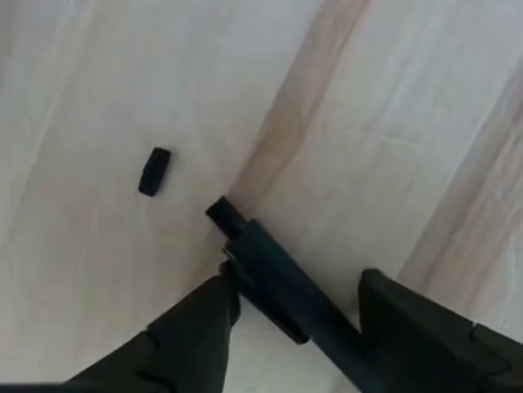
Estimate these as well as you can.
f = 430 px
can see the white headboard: NO
the slim black pen at pixel [266, 267] up/down from approach axis (gripper frame) (inches): 0.4 up
